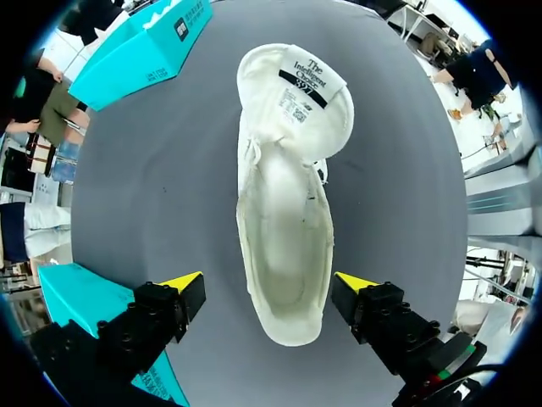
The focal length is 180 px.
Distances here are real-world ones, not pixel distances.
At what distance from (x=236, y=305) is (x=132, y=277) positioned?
0.190 metres

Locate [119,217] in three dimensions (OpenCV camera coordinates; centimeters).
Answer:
(-26.2, 1.7, 23.2)

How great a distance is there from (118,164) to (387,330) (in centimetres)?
39.9

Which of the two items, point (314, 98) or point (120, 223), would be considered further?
point (120, 223)

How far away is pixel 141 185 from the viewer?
0.235m

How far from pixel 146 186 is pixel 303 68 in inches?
10.60

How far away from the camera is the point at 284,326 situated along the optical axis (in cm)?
11.3

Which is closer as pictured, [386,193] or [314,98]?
[314,98]

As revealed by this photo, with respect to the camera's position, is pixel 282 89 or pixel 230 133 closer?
pixel 282 89

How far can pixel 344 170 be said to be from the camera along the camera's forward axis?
22.9 cm

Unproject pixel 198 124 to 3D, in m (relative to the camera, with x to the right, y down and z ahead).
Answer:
(-0.110, -0.129, 0.240)

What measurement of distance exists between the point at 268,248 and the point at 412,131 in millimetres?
334

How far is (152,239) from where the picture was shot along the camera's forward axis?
227mm

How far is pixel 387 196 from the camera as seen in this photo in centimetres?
22.4

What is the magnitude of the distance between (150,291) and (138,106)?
14.92 inches

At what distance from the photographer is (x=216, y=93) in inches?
9.64

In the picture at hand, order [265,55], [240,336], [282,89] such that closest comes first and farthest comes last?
[265,55], [282,89], [240,336]

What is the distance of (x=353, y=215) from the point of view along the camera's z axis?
223 mm

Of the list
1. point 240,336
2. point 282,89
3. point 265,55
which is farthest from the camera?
point 240,336

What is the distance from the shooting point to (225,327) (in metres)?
0.213

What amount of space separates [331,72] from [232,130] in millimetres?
194

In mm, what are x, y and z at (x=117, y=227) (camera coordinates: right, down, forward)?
(-270, 35, 230)

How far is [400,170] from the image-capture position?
227 millimetres
